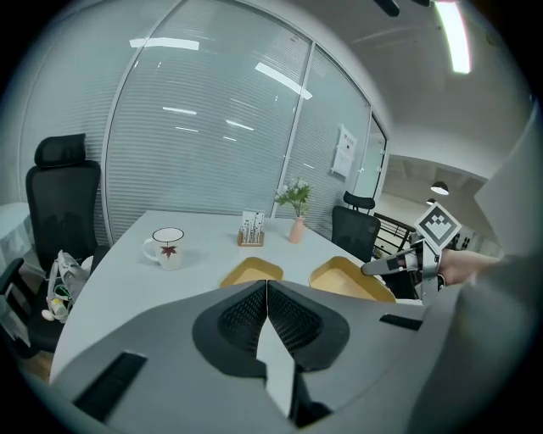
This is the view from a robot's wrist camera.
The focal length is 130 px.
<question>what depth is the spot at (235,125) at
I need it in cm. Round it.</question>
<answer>62 cm, roughly.</answer>
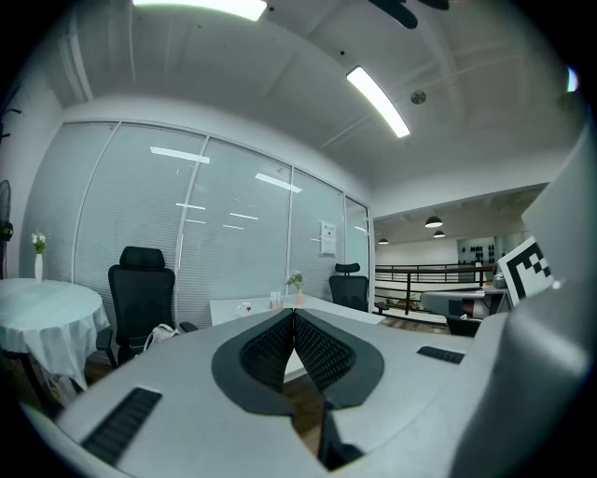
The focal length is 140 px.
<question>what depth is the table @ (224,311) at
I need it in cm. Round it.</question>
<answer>87 cm, roughly.</answer>
